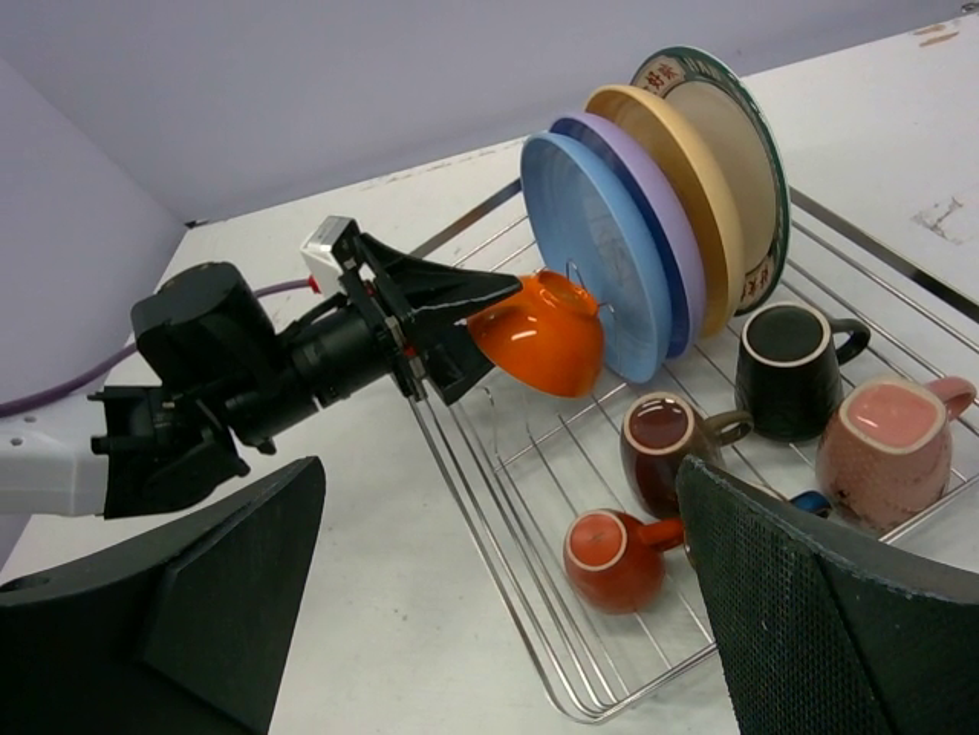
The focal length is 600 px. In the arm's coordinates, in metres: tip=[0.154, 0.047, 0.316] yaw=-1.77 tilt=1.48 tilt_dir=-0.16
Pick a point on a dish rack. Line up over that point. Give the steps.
Dish rack: pixel (528, 458)
Going straight down, the gripper lands at: (693, 653)
Error right in the picture ≈ -0.110 m
Error up in the picture ≈ 0.160 m
Picture right, in the arm's axes = (cos(yaw), sin(yaw)) = (cos(-1.77), sin(-1.77)) = (-0.198, -0.980)
Picture up, in the arm's axes = (-sin(yaw), cos(yaw)) = (0.980, -0.198)
Move = error right · picture right + error up · picture up = -0.110 · (-0.198, -0.980) + 0.160 · (0.980, -0.198) = (0.179, 0.076) m
Target = tip + move = (0.154, 0.047) + (0.179, 0.076) = (0.333, 0.123) m
Length of the move = √(0.179² + 0.076²) = 0.194 m
Lined up already (within 0.02 m)? 0.194 ≥ 0.02, so no
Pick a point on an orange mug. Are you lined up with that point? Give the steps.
Orange mug: pixel (614, 552)
Going straight down, the gripper lands at: (693, 653)
Error right in the picture ≈ -0.027 m
Error up in the picture ≈ 0.047 m
Picture right, in the arm's axes = (cos(yaw), sin(yaw)) = (cos(-1.77), sin(-1.77)) = (-0.198, -0.980)
Picture up, in the arm's axes = (-sin(yaw), cos(yaw)) = (0.980, -0.198)
Move = error right · picture right + error up · picture up = -0.027 · (-0.198, -0.980) + 0.047 · (0.980, -0.198) = (0.051, 0.017) m
Target = tip + move = (0.154, 0.047) + (0.051, 0.017) = (0.205, 0.064) m
Length of the move = √(0.051² + 0.017²) = 0.054 m
Lined up (within 0.02 m)? 0.054 ≥ 0.02, so no
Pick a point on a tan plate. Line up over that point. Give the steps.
Tan plate: pixel (695, 175)
Going straight down, the gripper lands at: (693, 653)
Error right in the picture ≈ 0.068 m
Error up in the picture ≈ 0.234 m
Picture right, in the arm's axes = (cos(yaw), sin(yaw)) = (cos(-1.77), sin(-1.77)) = (-0.198, -0.980)
Picture up, in the arm's axes = (-sin(yaw), cos(yaw)) = (0.980, -0.198)
Move = error right · picture right + error up · picture up = 0.068 · (-0.198, -0.980) + 0.234 · (0.980, -0.198) = (0.216, -0.113) m
Target = tip + move = (0.154, 0.047) + (0.216, -0.113) = (0.370, -0.066) m
Length of the move = √(0.216² + (-0.113)²) = 0.244 m
Lined up already (within 0.02 m)? 0.244 ≥ 0.02, so no
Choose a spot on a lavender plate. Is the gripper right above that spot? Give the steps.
Lavender plate: pixel (664, 215)
Going straight down, the gripper lands at: (693, 653)
Error right in the picture ≈ 0.046 m (measured in the arm's xy plane; from this camera angle, the point appears left of the landing spot)
Error up in the picture ≈ 0.210 m
Picture right, in the arm's axes = (cos(yaw), sin(yaw)) = (cos(-1.77), sin(-1.77)) = (-0.198, -0.980)
Picture up, in the arm's axes = (-sin(yaw), cos(yaw)) = (0.980, -0.198)
Move = error right · picture right + error up · picture up = 0.046 · (-0.198, -0.980) + 0.210 · (0.980, -0.198) = (0.197, -0.087) m
Target = tip + move = (0.154, 0.047) + (0.197, -0.087) = (0.351, -0.040) m
Length of the move = √(0.197² + (-0.087)²) = 0.215 m
Lined up (within 0.02 m)? 0.215 ≥ 0.02, so no
